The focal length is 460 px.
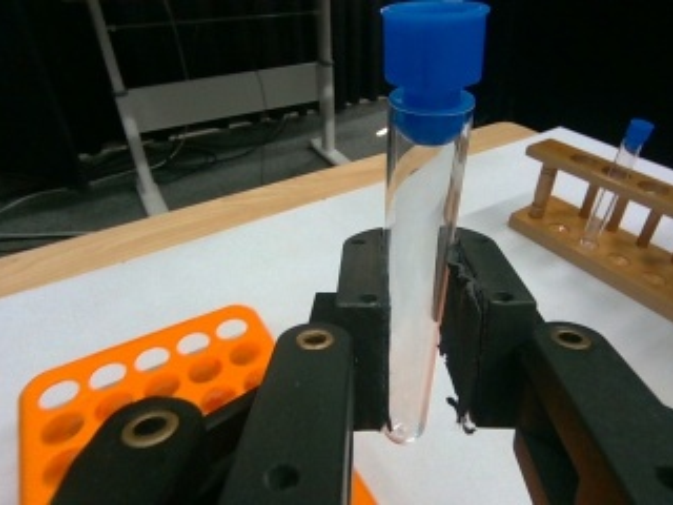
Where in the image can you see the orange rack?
[137,388]

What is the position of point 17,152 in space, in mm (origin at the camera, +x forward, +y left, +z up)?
(1573, 1039, 327)

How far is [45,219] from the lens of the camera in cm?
166.7

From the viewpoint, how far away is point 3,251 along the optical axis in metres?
1.518

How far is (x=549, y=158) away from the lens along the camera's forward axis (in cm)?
37.6

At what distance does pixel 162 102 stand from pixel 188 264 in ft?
4.657

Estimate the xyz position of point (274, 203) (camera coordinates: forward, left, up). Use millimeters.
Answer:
(525, 69, 56)

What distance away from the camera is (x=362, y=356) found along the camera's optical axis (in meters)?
0.079

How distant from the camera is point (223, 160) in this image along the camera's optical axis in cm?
199.6

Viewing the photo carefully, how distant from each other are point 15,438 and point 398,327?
28.6 centimetres

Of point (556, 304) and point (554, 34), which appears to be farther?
point (554, 34)

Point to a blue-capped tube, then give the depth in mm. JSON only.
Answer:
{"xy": [427, 211], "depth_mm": 74}

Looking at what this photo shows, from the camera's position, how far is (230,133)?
87.56 inches

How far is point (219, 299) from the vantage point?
14.38 inches

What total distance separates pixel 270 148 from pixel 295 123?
315mm

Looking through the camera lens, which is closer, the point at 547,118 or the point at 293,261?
the point at 293,261

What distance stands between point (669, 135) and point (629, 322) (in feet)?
2.912

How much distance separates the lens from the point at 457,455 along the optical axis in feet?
0.831

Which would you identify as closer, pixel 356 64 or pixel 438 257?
pixel 438 257
